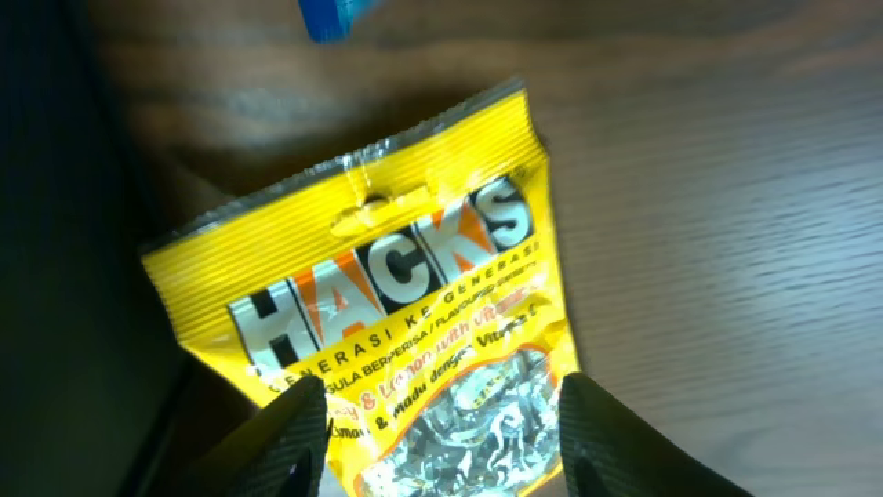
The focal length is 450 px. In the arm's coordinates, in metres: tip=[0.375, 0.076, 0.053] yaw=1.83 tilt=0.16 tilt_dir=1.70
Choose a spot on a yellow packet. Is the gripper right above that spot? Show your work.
Yellow packet: at (369, 278)
Where the gripper would land: (417, 310)
Offset right in the image ≈ -0.013 m
Offset up in the image ≈ 0.011 m
Image right, in the arm's axes = (cos(yaw), sin(yaw)) = (cos(1.83), sin(1.83)) = (-0.256, 0.967)
Image up, in the arm's axes = (-sin(yaw), cos(yaw)) = (-0.967, -0.256)
Move = offset right × image right + offset up × image up = -0.013 × (-0.256, 0.967) + 0.011 × (-0.967, -0.256) = (-0.007, -0.015) m
New position = tip + move = (0.375, 0.076) + (-0.007, -0.015) = (0.368, 0.061) m
Distance to move = √((-0.007)² + (-0.015)²) = 0.017 m
Lined up (within 0.02 m)? 0.017 < 0.02, so yes
